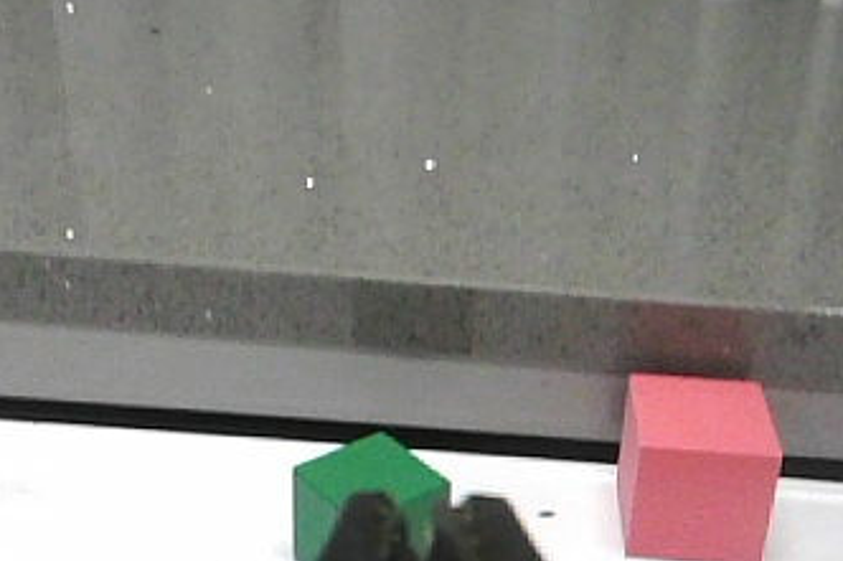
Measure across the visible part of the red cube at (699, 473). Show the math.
True size ≈ 8.1 cm
Opposite edges: (692, 560), (707, 378)
Size in the image = √((707 − 692)² + (560 − 378)²) = 183 px
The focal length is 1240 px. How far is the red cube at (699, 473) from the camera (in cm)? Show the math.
Distance from the camera = focal length × true size / size in the image = 1240 × 8.1 / 183 = 54.9 cm
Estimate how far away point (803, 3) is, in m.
1.137
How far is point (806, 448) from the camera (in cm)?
60.3
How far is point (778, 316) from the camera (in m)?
0.568
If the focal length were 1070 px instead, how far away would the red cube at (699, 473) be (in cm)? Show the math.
Distance from the camera = focal length × true size / size in the image = 1070 × 8.1 / 183 = 47.4 cm
